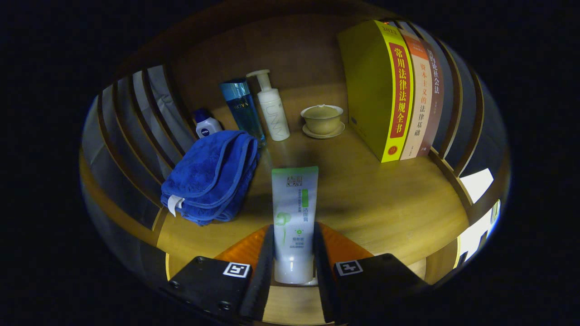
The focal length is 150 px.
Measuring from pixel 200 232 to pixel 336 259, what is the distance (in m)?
0.194

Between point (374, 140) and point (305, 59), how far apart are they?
222 millimetres

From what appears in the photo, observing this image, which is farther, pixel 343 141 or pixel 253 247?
pixel 343 141

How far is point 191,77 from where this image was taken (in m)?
0.219

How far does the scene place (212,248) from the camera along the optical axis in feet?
0.449

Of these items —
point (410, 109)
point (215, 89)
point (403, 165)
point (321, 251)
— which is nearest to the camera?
point (321, 251)

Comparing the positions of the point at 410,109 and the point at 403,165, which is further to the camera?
the point at 403,165

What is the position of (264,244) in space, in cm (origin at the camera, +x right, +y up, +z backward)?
(-2.4, -7.4, -9.8)

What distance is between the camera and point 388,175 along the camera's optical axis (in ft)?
0.584

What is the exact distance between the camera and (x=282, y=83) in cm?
25.5

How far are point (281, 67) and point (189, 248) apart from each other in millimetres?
399

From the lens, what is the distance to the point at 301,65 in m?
0.224

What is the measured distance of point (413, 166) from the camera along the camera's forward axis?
0.571ft

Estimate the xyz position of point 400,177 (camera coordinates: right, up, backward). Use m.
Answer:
(0.154, -0.021, -0.169)

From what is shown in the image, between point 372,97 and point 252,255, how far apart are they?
0.248m

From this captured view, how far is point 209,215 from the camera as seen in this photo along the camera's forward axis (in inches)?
6.51

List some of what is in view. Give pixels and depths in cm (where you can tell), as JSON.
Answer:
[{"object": "folded blue towel", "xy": [210, 176], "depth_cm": 17.8}, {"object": "saucer", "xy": [326, 136], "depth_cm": 27.2}, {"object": "white pump bottle", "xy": [272, 108], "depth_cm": 26.1}, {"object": "small blue-capped bottle", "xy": [205, 124], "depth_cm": 29.0}, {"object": "wooden countertop", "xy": [371, 194]}, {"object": "tall blue bottle", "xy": [243, 111]}]

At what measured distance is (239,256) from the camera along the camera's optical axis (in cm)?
7.6
